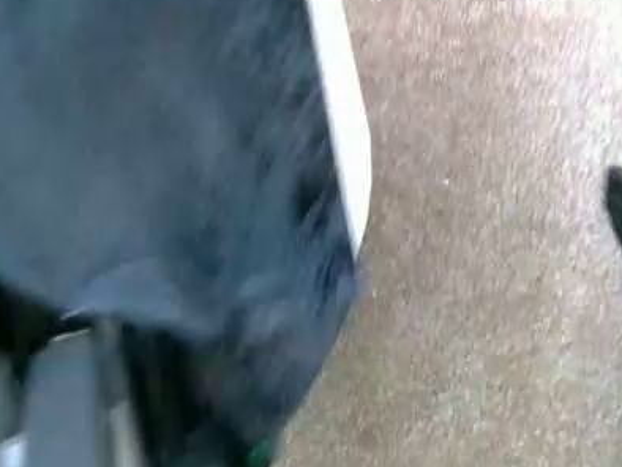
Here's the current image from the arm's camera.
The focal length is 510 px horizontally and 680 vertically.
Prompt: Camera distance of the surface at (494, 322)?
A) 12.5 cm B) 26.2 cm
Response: B) 26.2 cm

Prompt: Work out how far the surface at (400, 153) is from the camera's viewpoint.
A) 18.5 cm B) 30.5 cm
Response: B) 30.5 cm

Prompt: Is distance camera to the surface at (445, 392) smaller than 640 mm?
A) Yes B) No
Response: A) Yes

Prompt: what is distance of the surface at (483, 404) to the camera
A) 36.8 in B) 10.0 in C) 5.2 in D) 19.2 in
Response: B) 10.0 in

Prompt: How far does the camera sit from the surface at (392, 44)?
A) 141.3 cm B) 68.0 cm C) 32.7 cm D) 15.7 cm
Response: C) 32.7 cm

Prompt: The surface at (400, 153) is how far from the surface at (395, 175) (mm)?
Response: 11 mm.

